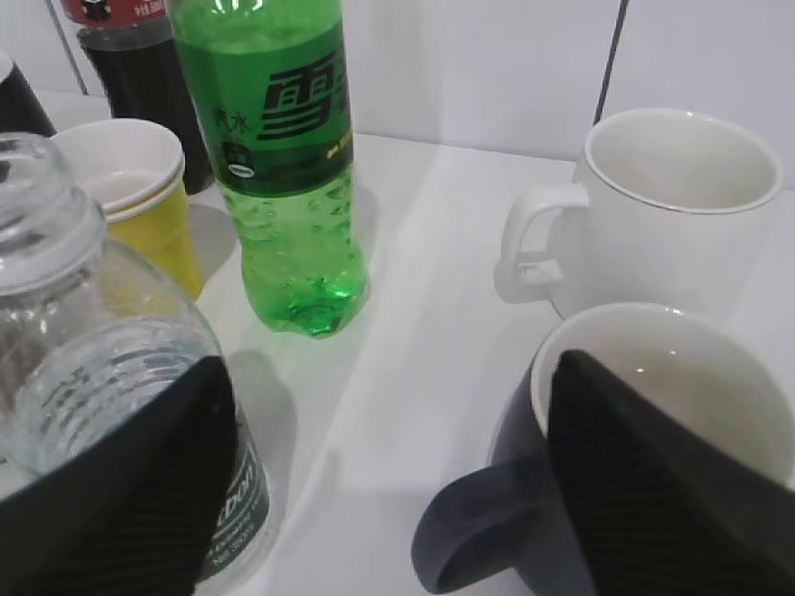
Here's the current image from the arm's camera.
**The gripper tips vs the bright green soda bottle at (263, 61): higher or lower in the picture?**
lower

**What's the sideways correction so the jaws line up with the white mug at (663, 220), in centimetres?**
10.7 right

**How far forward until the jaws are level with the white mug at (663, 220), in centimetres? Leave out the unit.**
12.3

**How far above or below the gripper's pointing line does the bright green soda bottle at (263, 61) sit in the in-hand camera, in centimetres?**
5.4 up

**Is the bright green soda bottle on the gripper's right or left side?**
left

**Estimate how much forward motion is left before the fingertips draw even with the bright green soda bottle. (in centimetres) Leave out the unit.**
11.0

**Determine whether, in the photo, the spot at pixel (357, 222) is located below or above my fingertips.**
above

